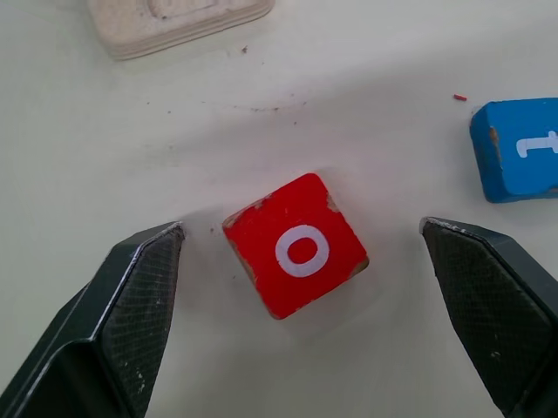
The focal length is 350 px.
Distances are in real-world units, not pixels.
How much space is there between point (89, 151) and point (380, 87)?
98 mm

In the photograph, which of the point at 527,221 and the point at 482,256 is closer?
the point at 482,256

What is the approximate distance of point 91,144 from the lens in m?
0.109

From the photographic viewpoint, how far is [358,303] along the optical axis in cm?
10.1

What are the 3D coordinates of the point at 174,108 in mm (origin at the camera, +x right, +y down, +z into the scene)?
(-33, -33, 112)

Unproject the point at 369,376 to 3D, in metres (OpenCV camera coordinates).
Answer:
(0.026, 0.047, 0.095)

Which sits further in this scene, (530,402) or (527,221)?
(527,221)

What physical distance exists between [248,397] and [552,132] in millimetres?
118

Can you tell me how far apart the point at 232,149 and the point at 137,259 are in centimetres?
5.2

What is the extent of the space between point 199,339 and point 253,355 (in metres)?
0.016

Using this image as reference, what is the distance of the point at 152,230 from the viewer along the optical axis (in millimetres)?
88

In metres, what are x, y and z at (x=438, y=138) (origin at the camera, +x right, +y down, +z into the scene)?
(0.054, -0.023, 0.112)

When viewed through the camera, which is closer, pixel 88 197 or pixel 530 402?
pixel 530 402

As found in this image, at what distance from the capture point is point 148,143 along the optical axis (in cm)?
11.0

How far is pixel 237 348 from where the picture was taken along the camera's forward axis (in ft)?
0.319

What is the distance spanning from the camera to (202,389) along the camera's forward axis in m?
0.092

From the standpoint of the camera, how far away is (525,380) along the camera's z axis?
0.201ft

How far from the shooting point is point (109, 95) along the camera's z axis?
0.111 m

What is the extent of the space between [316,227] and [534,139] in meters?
0.072

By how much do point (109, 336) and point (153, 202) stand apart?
5.5 cm

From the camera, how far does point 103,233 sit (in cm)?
10.4
